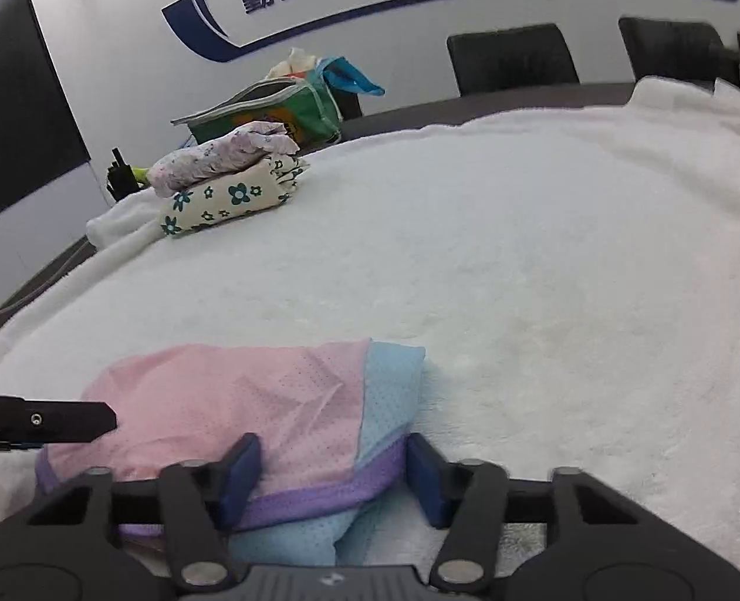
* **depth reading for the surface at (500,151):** 48 cm
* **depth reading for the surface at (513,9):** 208 cm
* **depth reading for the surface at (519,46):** 143 cm
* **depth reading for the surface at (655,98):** 52 cm
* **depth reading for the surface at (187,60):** 241 cm
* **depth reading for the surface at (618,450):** 14 cm
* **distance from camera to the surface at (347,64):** 79 cm
